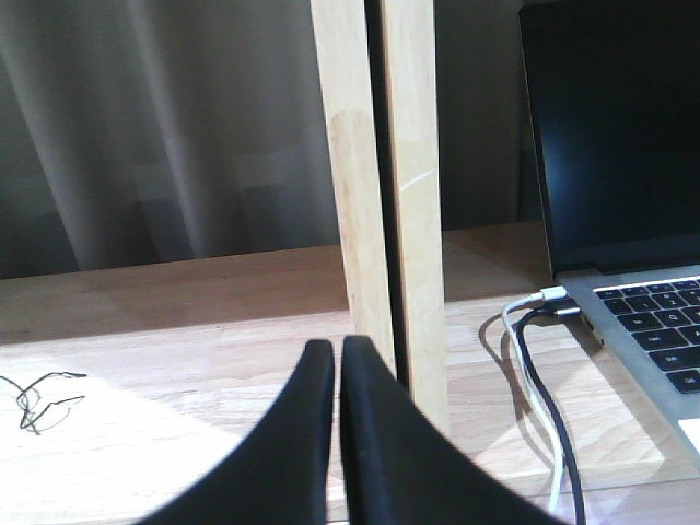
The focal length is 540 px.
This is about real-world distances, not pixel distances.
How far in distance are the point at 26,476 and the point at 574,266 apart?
0.404 metres

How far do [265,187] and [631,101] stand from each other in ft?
1.212

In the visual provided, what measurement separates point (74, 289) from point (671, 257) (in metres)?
0.532

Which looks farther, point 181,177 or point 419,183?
point 181,177

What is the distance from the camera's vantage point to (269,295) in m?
0.475

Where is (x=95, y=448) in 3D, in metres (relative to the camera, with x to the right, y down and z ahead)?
(-0.149, 0.129, 0.335)

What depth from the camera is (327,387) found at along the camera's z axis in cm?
9.3

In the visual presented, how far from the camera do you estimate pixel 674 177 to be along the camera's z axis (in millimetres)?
425

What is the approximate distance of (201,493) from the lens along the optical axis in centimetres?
6.4

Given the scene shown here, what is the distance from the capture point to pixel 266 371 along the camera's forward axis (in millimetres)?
381

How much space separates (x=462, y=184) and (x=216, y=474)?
0.556 metres

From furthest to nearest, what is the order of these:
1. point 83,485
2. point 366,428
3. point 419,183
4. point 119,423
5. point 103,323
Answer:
point 103,323 → point 119,423 → point 83,485 → point 419,183 → point 366,428

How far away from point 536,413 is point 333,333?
0.520 ft

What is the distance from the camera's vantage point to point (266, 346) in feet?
1.334

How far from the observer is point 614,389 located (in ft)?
1.072

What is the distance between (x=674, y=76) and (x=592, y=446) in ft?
0.992

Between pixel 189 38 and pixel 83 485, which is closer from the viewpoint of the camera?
pixel 83 485

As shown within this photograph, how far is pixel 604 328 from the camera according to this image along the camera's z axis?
36.0 cm

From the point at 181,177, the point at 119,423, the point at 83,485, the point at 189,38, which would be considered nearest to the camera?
the point at 83,485

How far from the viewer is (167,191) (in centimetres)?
61.4

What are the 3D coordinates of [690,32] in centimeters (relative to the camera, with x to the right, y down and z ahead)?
(27.7, -16.3, 42.4)

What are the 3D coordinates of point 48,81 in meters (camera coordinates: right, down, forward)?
(-0.293, -0.161, 0.551)

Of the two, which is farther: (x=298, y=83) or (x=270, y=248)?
(x=270, y=248)
